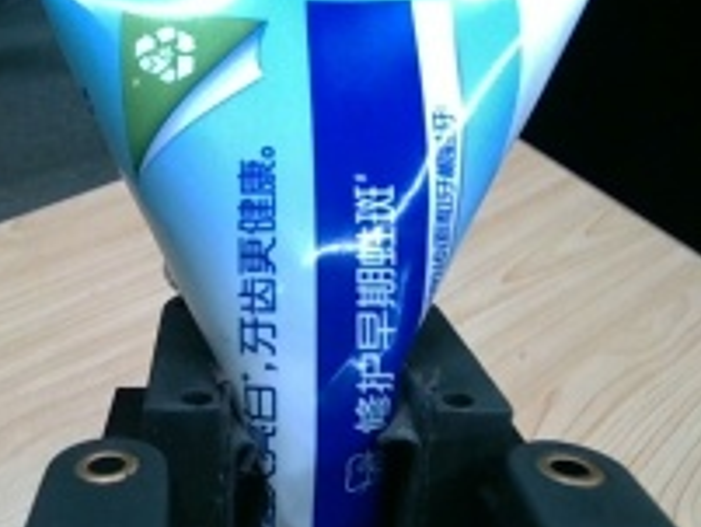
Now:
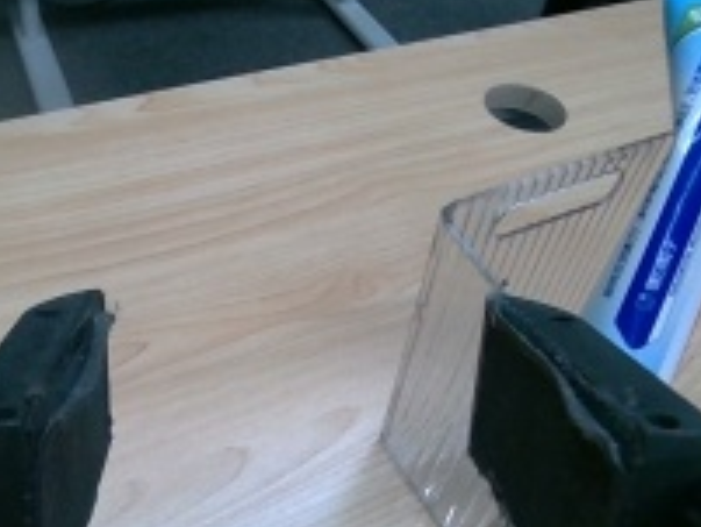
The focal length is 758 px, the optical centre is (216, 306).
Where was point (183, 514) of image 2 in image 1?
out of view
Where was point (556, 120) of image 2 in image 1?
hidden
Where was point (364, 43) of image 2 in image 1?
hidden
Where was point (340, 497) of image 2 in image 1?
out of view
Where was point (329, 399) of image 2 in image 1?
out of view
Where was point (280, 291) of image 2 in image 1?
out of view
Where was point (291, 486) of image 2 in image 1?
out of view
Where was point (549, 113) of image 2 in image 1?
hidden
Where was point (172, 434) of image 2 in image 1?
out of view
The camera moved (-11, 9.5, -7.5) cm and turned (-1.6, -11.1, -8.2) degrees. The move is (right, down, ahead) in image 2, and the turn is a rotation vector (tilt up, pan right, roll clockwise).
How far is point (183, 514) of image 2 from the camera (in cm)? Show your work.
Match in image 1: out of view, so can't triangulate
Depth ≈ 27.3 cm
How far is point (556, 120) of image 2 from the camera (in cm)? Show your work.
Match in image 1: hidden, so can't triangulate
Depth ≈ 44.5 cm
